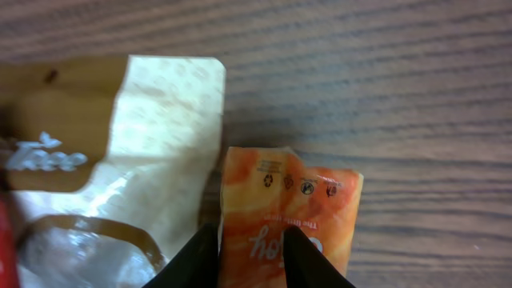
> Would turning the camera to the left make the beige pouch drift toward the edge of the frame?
No
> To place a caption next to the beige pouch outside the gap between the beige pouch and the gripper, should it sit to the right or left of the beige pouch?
Left
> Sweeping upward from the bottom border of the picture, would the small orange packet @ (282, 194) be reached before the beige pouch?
Yes
